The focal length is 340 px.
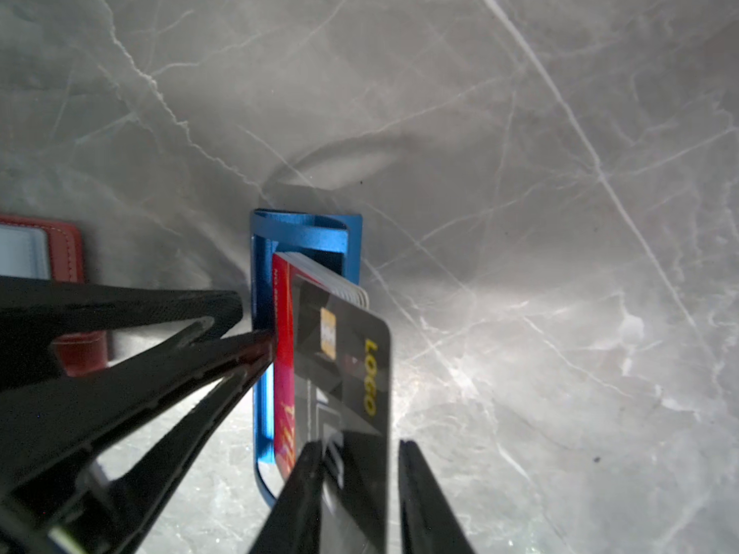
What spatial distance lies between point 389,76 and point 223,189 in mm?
77

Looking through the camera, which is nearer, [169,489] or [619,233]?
[169,489]

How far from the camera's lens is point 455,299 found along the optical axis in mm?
147

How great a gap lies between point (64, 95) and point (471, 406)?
210 mm

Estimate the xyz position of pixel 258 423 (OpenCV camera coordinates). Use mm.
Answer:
(-47, 58, 144)

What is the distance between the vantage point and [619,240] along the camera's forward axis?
0.455 feet

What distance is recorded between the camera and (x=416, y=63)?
122mm

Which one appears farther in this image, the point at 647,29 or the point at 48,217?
the point at 48,217

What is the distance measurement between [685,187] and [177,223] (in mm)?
203

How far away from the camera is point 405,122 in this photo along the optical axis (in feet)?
0.420

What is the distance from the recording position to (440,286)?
14.5 cm

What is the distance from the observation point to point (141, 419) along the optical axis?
9.0 centimetres

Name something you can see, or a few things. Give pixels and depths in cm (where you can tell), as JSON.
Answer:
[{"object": "dark card", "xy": [344, 371]}, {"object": "red card", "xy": [282, 340], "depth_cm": 11.7}]

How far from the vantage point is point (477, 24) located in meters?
0.119

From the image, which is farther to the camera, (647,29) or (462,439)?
(462,439)

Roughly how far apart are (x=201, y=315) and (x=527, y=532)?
0.608ft

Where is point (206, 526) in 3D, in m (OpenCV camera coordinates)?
(-0.087, 0.125, 0.183)

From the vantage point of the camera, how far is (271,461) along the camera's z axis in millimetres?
148
